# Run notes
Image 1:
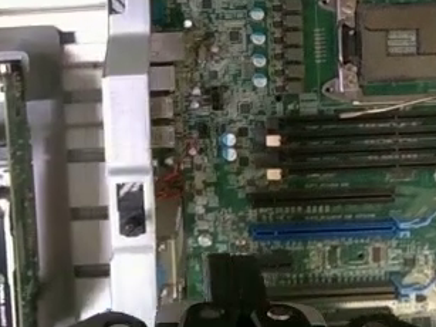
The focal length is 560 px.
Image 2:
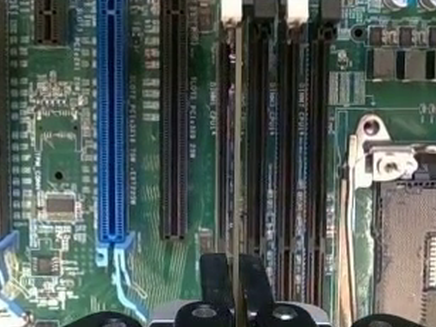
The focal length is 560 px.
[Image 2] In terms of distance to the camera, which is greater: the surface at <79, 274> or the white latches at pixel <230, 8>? The surface at <79, 274>.
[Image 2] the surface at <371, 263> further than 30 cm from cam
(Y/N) N.
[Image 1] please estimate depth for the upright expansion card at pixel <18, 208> 30.9 cm.
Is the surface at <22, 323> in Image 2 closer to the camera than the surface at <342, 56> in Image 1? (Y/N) Y.
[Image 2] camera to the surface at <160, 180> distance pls 19.0 cm.
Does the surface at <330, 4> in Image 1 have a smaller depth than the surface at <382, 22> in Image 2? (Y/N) N.
